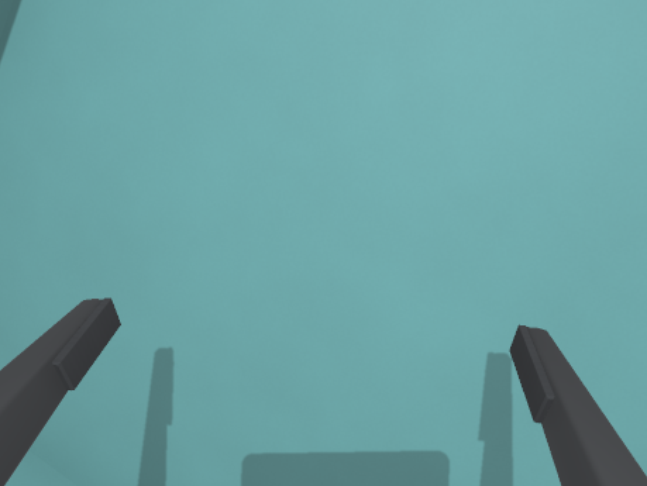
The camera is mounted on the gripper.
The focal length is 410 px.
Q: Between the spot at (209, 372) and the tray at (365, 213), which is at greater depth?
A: The spot at (209, 372)
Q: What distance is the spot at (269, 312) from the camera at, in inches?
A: 5.1 in
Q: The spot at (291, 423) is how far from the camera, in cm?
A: 13.5 cm
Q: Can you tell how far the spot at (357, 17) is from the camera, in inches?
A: 4.1 in
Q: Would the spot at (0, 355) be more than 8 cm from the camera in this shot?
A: Yes
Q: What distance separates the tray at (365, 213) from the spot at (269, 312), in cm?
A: 4.3 cm
